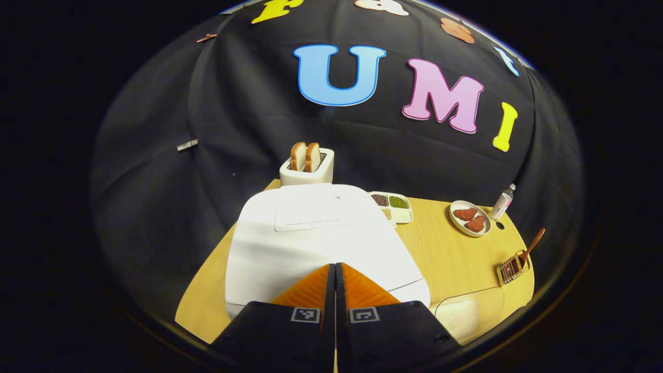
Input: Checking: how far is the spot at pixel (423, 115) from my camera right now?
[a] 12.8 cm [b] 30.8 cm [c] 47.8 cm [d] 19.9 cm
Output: c
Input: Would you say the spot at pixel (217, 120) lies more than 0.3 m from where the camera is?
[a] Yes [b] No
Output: a
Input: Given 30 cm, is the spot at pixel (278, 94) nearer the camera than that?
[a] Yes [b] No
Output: b
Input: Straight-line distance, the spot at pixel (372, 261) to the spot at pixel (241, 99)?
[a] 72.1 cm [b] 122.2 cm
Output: a
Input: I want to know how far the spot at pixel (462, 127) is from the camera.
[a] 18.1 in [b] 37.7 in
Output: a
